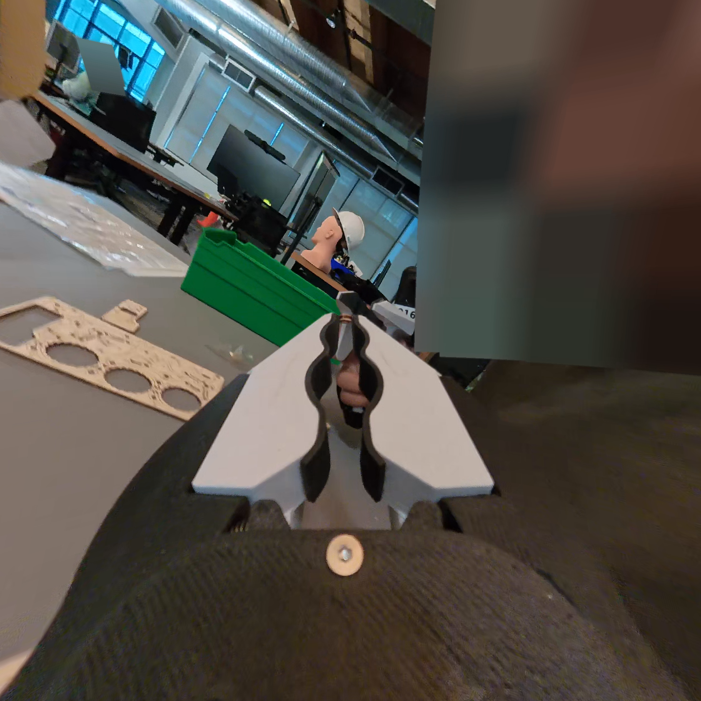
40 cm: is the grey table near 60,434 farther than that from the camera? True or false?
False.

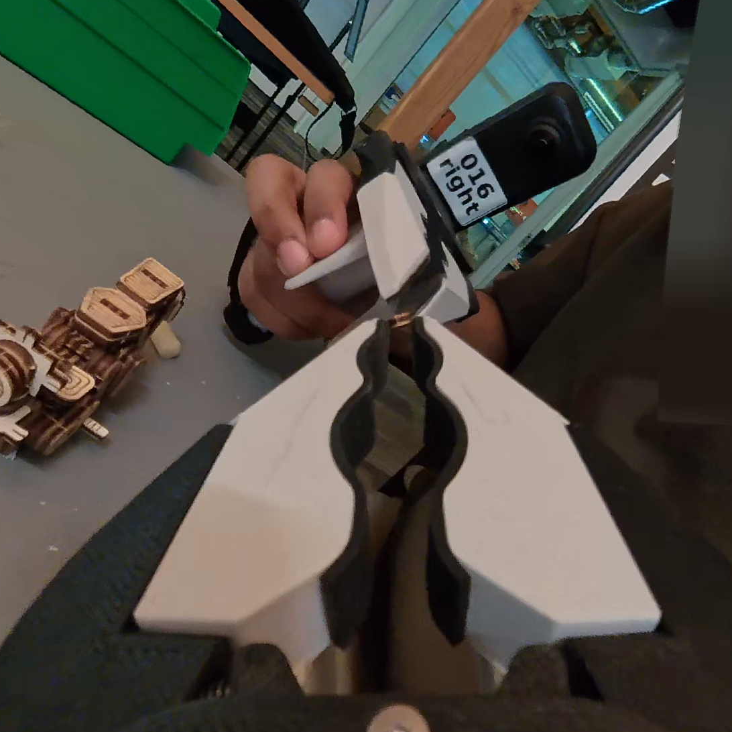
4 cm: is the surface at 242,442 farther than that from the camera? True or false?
True.

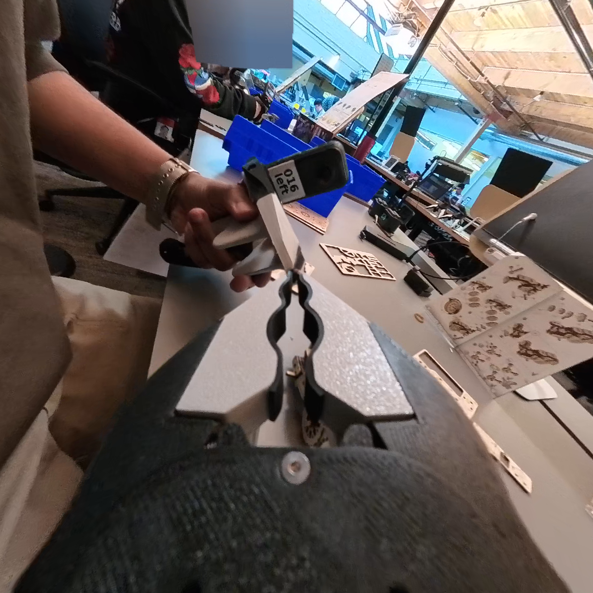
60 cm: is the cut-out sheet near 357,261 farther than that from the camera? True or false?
False.

